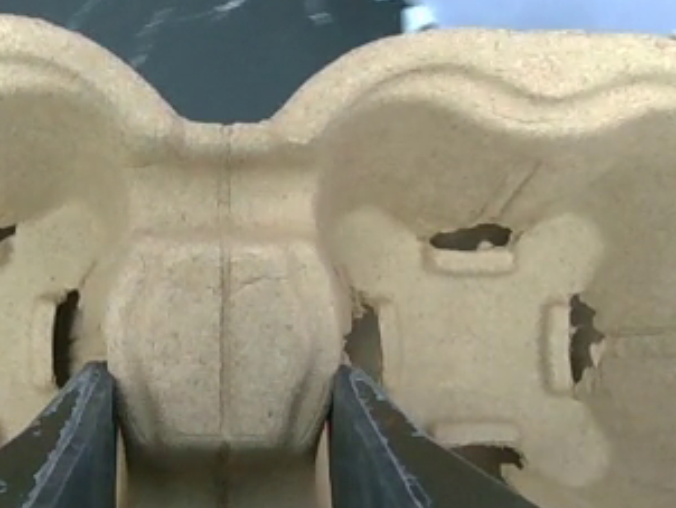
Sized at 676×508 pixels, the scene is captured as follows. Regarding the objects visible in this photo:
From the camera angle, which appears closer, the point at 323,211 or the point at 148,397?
the point at 148,397

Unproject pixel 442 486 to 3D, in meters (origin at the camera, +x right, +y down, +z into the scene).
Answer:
(0.011, 0.024, 0.093)

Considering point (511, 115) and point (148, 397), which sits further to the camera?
point (511, 115)

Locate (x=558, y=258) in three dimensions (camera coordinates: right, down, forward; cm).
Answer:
(4.5, 0.1, 18.9)

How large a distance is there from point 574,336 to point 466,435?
0.032 m

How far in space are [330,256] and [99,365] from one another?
0.048m

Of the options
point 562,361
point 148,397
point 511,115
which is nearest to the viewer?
point 148,397

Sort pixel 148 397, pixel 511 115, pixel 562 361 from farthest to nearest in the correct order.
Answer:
1. pixel 562 361
2. pixel 511 115
3. pixel 148 397

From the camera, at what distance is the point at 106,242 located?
0.516 feet

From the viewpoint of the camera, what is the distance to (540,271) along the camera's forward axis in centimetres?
18.9

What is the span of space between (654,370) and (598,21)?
108 millimetres

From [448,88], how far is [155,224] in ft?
0.179

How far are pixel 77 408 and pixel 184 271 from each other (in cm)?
3.0

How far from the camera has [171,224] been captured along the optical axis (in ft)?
0.463

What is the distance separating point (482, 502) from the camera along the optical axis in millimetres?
89

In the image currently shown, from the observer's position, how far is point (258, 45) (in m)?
0.255

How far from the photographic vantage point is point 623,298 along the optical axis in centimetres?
18.3

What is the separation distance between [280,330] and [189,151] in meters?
0.032

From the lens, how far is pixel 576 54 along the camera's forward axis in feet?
0.509

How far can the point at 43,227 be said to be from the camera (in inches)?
6.70

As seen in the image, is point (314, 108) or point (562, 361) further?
point (562, 361)

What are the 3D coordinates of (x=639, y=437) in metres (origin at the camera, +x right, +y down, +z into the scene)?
(0.058, 0.036, 0.177)

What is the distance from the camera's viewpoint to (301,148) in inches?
5.65
